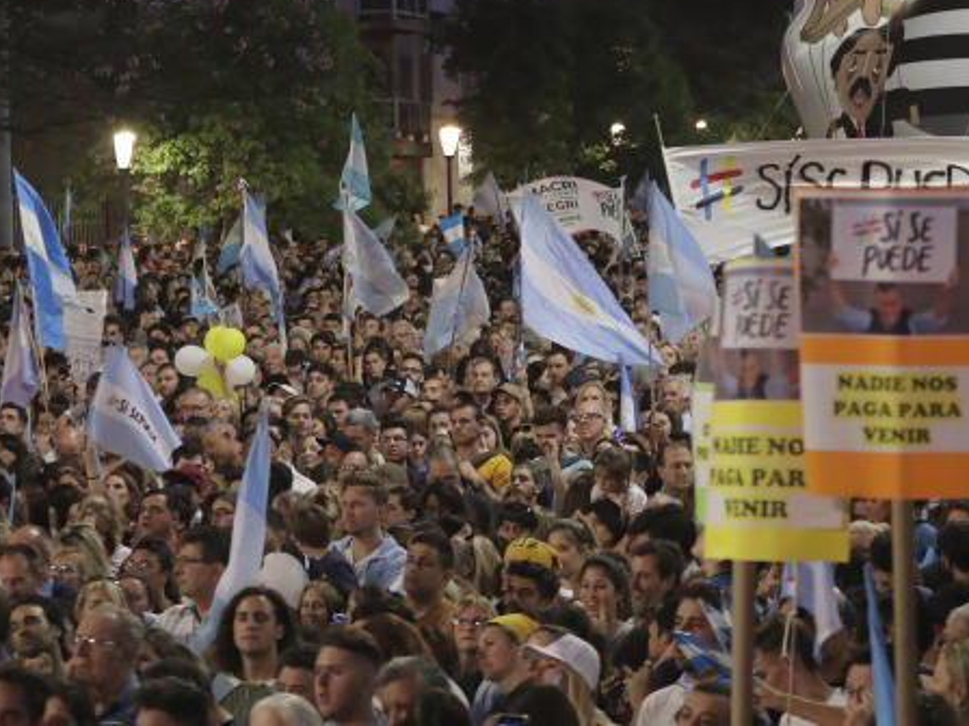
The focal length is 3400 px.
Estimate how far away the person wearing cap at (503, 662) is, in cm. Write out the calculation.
Edge pixels: (499, 614), (479, 725)
Physical size ≈ 33.7 cm
Size in pixels = sqrt((499 - 479)^2 + (725 - 614)^2) = 113 px
Depth = focal length * physical size / size in pixels = 3400 * 33.7 / 113 = 1014.0 cm
